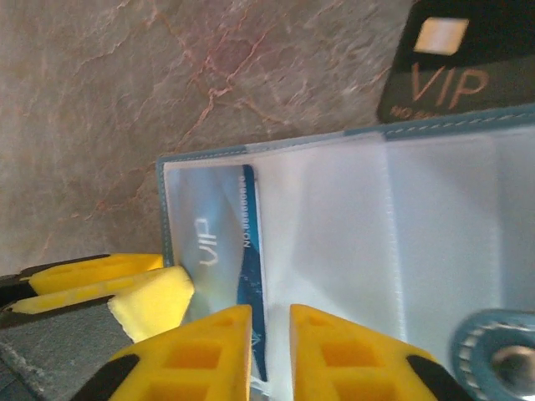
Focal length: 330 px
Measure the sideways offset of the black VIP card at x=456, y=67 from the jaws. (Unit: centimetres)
right 5.0 cm
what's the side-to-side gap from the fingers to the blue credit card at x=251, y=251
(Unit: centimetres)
left 0.8 cm
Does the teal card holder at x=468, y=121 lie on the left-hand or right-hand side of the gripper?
right
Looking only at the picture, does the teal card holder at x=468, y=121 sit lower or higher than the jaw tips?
higher
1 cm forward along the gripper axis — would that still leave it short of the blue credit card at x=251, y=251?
yep
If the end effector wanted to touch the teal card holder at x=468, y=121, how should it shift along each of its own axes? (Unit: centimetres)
right 5.1 cm / up 5.3 cm / forward 1.6 cm
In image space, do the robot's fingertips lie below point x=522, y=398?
nope
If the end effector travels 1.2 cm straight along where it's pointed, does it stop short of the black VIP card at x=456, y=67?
yep
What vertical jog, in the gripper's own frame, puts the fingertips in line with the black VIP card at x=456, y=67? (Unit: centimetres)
up 6.6 cm
